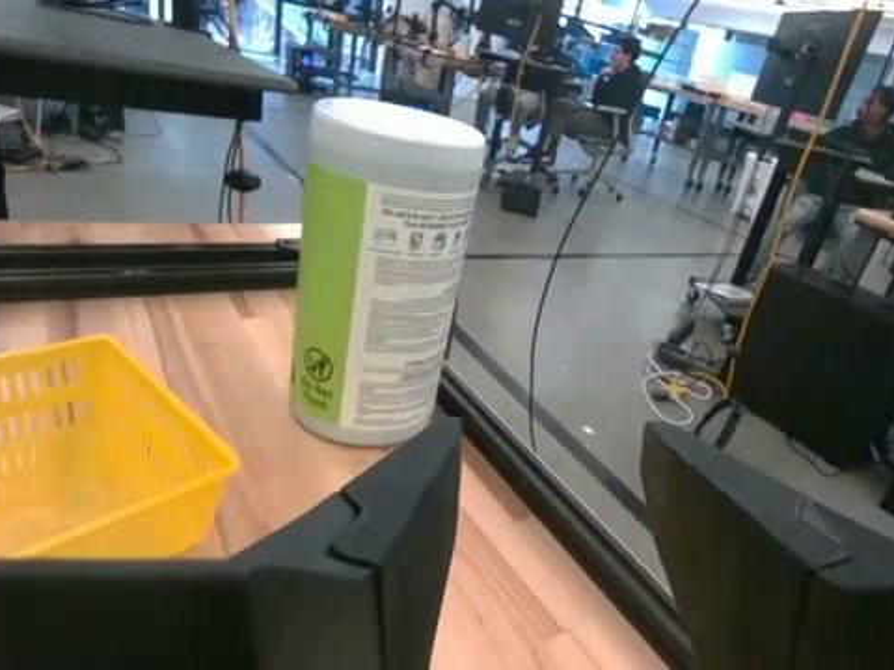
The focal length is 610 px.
Looking at this image, is the yellow basket at (x=47, y=438) placed to the right or the left of the canister?
=> Left
Image question: is the yellow basket at (x=47, y=438) up or down from the canister?
=> Down
Moving the gripper 50 centimeters ahead, are its fingertips carried past the canister? (yes/no)
=> Yes
